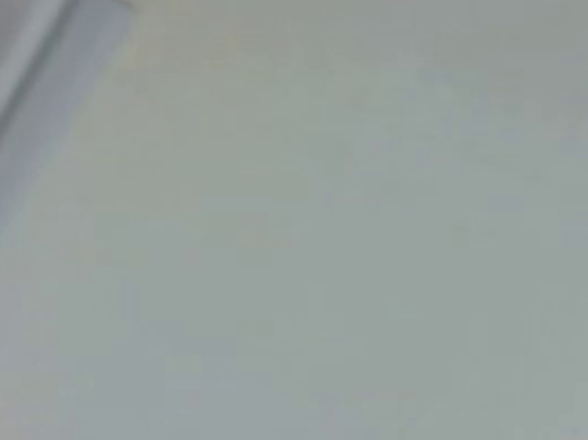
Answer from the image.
the bare table seen at (488, 231) depth from viewpoint ... 17.5 inches.
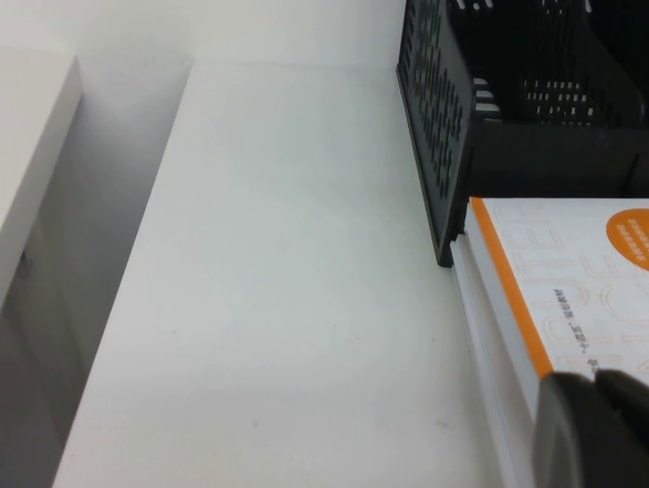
the stand seen at (509, 97) depth from viewpoint ... 22.8 inches.
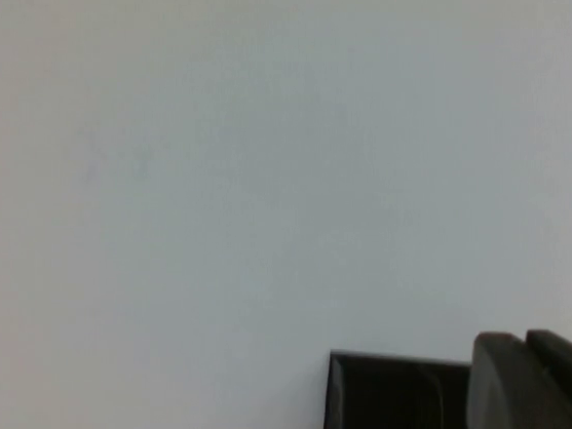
the point at (56, 163) depth from viewpoint ... 22.0 inches.
